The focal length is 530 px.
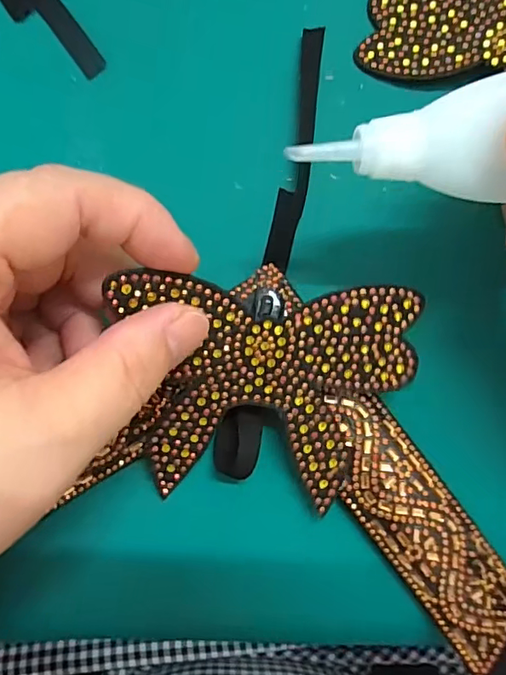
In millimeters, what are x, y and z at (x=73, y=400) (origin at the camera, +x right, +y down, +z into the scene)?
(-40, 14, 118)

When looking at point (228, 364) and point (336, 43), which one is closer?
point (228, 364)

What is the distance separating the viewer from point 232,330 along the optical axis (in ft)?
0.511

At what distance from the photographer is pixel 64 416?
0.115 m

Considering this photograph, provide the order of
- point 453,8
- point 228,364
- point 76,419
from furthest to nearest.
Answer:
point 453,8, point 228,364, point 76,419

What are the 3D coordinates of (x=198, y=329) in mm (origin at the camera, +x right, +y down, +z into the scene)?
(-15, -2, 144)

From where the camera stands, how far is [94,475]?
0.558 feet

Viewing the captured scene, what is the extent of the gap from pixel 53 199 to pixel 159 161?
0.290ft

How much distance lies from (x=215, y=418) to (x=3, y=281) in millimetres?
78

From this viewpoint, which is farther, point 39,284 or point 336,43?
point 336,43

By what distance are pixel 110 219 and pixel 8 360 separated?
3.9cm

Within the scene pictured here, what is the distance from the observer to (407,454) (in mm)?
173

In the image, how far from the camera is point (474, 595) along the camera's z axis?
0.172 m

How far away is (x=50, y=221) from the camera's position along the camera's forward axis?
113 millimetres

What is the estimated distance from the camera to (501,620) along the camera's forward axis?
17.3cm

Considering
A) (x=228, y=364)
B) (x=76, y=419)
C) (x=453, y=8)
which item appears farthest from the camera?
(x=453, y=8)

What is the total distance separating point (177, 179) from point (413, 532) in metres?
0.147

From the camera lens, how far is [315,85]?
192 mm

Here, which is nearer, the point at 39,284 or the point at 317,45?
the point at 39,284

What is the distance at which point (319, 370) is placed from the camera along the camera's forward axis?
0.542 ft

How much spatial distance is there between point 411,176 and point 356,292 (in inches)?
1.43

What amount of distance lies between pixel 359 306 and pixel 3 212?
0.100m

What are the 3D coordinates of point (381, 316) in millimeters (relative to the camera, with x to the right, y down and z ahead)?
(39, -6, 162)
